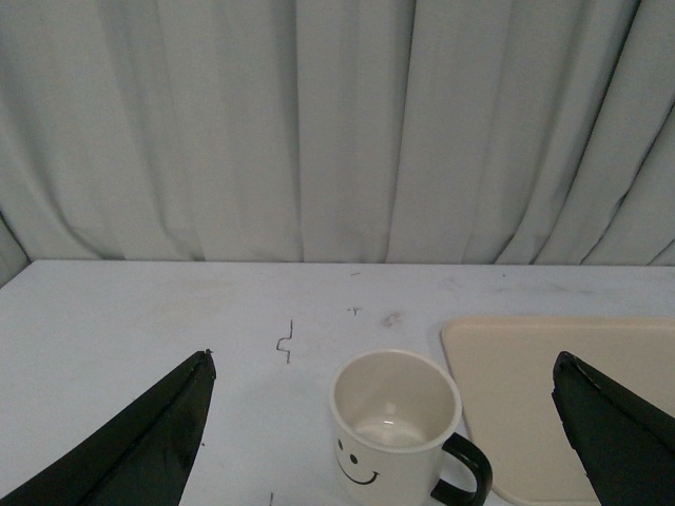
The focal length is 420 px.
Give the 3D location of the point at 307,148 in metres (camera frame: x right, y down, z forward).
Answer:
(-0.035, -0.129, 0.490)

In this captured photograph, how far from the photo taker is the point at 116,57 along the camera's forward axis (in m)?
0.435

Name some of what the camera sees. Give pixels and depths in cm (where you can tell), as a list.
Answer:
- plate [517, 396]
- mug [392, 431]: 37.3 cm
- handle [483, 470]: 27.2 cm

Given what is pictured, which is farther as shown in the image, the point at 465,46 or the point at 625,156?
the point at 625,156

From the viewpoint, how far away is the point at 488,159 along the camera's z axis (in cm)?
50.7

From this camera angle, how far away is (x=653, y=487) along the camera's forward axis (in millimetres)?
72

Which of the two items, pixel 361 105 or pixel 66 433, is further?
pixel 361 105

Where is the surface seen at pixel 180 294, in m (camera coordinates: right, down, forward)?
(-0.204, 0.046, 0.548)

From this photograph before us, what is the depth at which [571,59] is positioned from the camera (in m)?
0.442

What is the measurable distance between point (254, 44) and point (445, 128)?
22.4 cm

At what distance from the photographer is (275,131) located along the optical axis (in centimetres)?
48.3

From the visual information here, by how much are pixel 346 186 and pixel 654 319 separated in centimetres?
40.4

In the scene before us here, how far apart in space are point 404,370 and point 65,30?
0.464 m

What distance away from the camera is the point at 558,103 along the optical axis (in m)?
0.468

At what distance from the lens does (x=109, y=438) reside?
0.228 feet

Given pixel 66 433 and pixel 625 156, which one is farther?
pixel 625 156

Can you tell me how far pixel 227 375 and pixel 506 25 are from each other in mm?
455

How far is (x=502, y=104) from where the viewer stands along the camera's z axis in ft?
1.548
